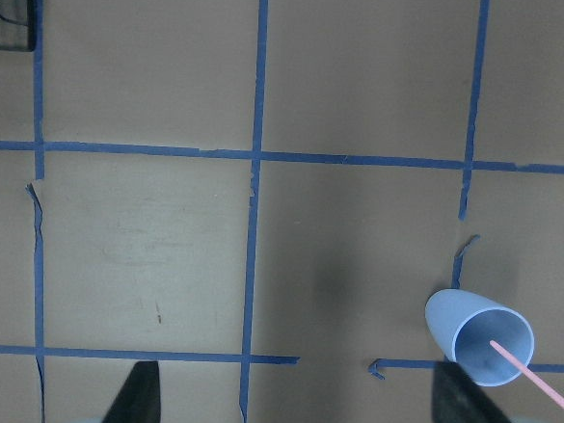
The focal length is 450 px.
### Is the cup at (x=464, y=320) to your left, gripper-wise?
No

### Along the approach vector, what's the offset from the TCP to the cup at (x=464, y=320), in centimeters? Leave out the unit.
25.7

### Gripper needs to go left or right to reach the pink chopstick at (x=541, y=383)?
right

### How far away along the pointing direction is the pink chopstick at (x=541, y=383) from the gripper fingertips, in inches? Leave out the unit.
7.9

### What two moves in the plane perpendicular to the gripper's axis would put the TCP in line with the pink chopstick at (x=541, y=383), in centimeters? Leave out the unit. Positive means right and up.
(22.5, -10.9)

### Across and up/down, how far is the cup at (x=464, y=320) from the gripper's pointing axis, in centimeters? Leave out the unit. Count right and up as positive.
(18.4, -7.4)

